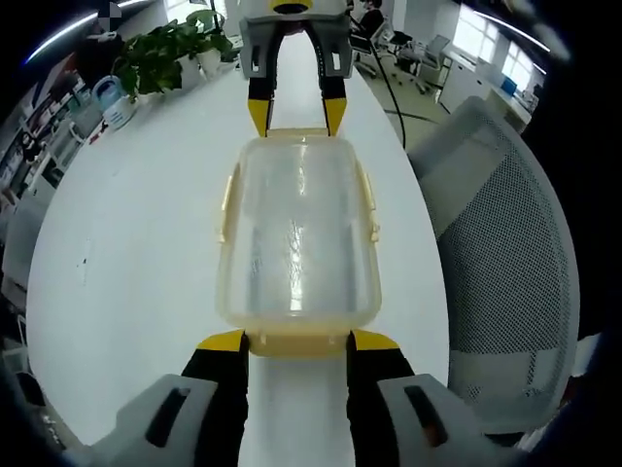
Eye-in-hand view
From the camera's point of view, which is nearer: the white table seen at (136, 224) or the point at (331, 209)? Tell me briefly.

Looks like the point at (331, 209).

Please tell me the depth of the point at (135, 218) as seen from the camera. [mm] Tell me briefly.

252 millimetres.

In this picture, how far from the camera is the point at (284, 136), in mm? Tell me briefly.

Estimated at 186 millimetres.

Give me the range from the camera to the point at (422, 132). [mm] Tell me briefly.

Around 1539 millimetres.

